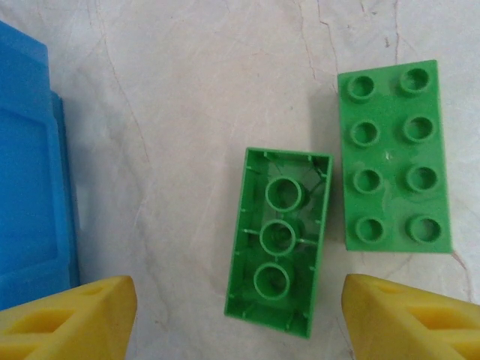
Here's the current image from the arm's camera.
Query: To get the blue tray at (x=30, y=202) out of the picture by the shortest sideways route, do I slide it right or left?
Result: left
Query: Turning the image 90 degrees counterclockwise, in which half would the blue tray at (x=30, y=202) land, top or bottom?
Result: bottom
